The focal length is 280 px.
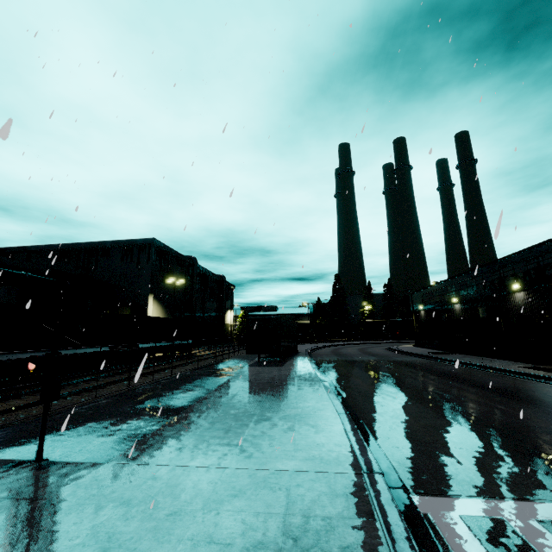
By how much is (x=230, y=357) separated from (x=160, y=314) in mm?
16293

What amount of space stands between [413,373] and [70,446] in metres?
18.1

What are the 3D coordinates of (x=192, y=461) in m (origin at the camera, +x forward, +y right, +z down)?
(5.51, -1.66, 3.71)

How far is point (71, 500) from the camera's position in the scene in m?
4.30

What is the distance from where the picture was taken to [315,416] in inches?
328

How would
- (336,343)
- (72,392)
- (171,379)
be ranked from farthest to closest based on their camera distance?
(336,343), (171,379), (72,392)

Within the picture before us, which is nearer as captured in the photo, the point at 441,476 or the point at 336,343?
the point at 441,476

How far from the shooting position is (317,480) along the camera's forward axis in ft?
15.6

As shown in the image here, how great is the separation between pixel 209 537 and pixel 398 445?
16.8 ft

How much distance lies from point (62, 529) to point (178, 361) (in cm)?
2264

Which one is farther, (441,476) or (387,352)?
(387,352)

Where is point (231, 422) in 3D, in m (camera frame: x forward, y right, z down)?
(7.91, -1.27, 4.19)

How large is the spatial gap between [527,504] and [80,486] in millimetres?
7351

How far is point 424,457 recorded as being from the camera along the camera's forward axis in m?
6.10

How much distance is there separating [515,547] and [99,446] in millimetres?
8686

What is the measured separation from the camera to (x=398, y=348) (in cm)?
3869

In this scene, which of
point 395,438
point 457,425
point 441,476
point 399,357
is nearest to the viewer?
point 441,476

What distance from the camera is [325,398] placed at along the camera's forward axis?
1044 centimetres

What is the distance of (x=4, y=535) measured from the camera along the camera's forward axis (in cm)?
358

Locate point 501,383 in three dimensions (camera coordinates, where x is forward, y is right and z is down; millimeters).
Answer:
(14117, 11536, 5492)

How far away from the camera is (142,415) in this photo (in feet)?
32.4

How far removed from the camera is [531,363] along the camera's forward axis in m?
19.4

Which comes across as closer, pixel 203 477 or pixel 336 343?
pixel 203 477
